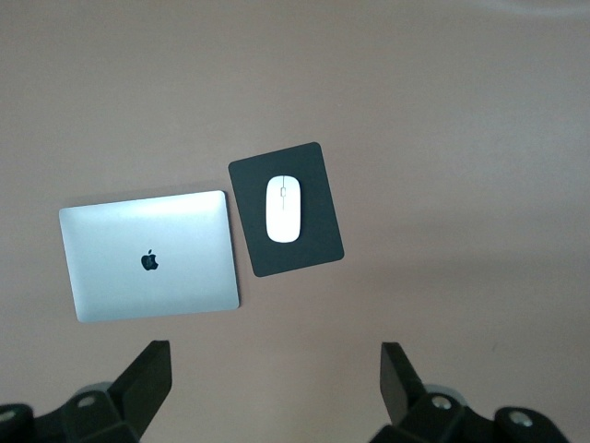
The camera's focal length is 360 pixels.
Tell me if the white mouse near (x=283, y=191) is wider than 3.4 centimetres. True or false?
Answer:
True.
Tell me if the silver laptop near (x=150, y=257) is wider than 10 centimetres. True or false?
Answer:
True.
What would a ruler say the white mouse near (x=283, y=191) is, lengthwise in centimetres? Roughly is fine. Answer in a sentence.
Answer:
The length of the white mouse near (x=283, y=191) is about 11 centimetres.
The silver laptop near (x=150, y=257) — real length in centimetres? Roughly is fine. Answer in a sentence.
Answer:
Lengthwise, the silver laptop near (x=150, y=257) comes in at around 30 centimetres.
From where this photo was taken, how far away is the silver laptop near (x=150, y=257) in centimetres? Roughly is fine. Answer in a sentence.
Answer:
In this image, the depth of the silver laptop near (x=150, y=257) is roughly 64 centimetres.
